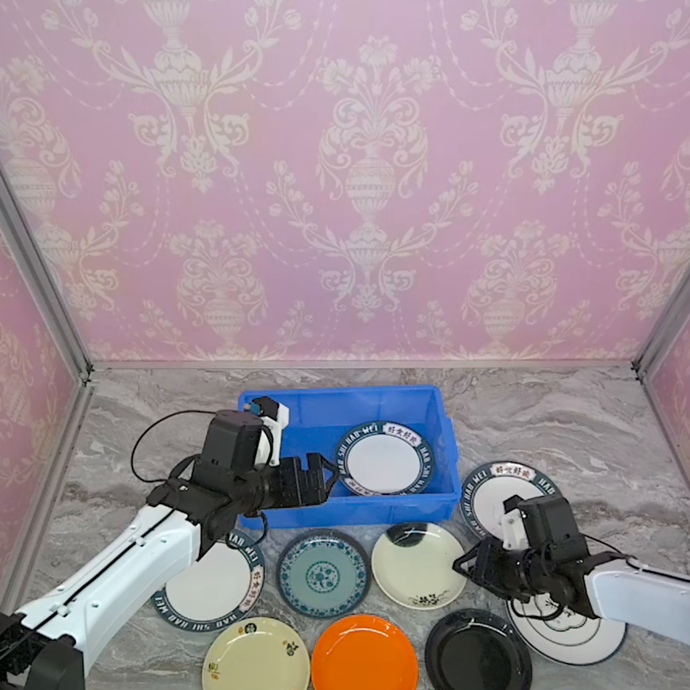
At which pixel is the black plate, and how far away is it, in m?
(478, 661), 1.049 m
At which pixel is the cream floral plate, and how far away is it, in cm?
(253, 672), 84.0 cm
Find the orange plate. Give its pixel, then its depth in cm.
(364, 669), 83.0 cm
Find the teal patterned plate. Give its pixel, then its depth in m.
(319, 574), 0.940 m
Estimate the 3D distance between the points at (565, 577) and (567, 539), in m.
0.061
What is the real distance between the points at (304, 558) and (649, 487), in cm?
62.4
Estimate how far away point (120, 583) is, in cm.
50.4
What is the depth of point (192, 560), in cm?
59.3
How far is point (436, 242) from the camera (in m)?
1.044
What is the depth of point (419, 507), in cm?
101.0
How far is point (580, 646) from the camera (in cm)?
85.8
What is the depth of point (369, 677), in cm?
82.2
